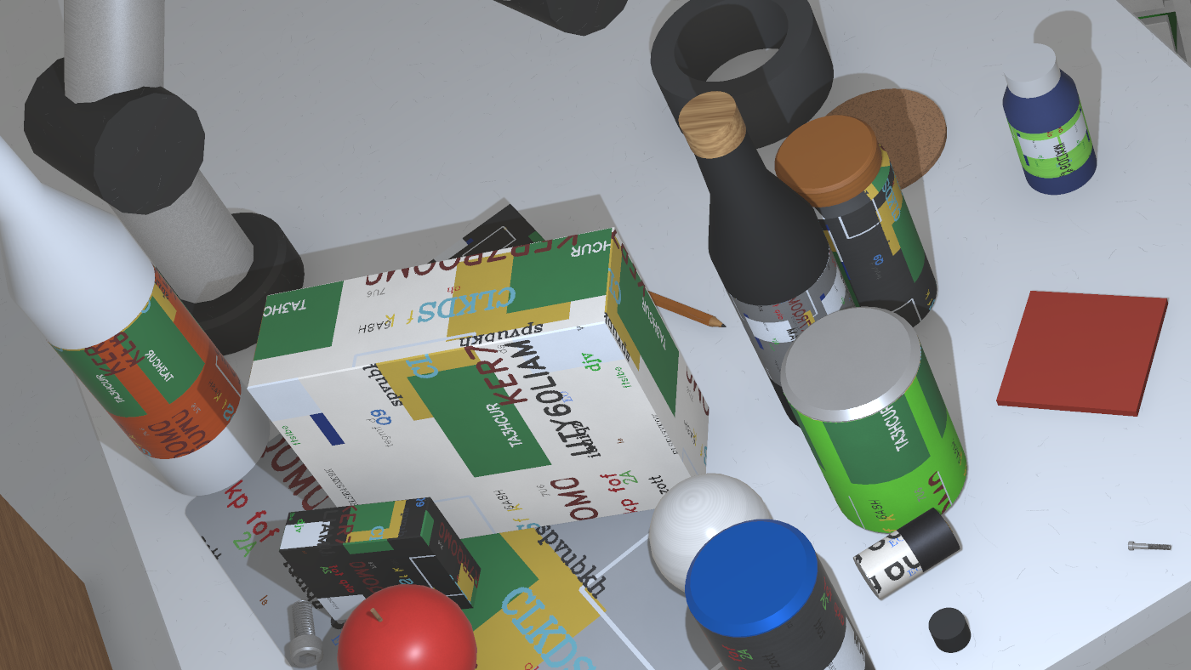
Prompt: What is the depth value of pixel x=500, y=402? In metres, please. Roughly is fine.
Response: The camera is 1.2 m from pixel x=500, y=402.

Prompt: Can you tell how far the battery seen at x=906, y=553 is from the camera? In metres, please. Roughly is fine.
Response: About 1.2 m from the camera.

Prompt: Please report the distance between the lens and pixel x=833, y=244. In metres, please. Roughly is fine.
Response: Around 1.2 m.

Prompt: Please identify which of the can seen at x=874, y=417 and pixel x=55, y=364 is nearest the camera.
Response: The can seen at x=874, y=417, it seems.

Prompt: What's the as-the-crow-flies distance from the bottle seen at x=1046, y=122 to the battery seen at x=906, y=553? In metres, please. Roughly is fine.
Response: About 0.3 m.

